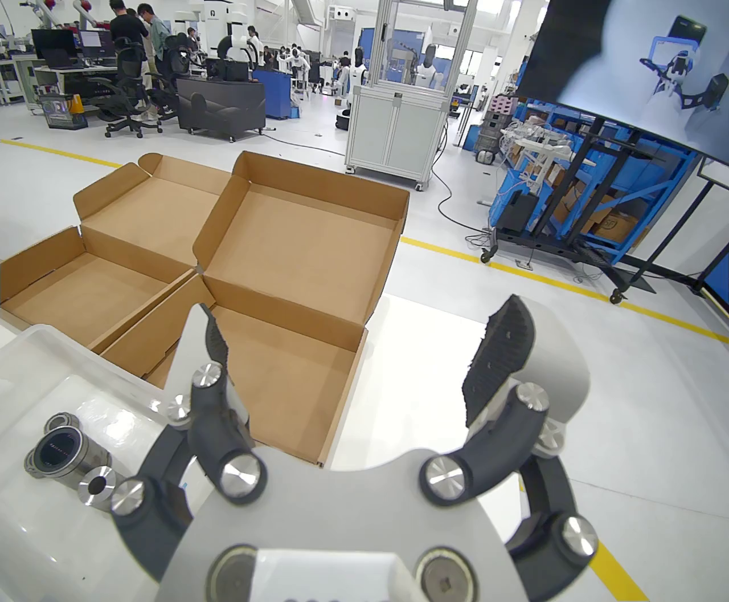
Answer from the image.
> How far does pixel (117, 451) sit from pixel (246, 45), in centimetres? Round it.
438
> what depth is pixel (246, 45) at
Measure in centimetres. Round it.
313
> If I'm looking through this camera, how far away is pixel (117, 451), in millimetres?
329
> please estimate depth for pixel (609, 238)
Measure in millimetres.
2069
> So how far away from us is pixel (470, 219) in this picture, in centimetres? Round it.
249
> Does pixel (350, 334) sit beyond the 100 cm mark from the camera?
no
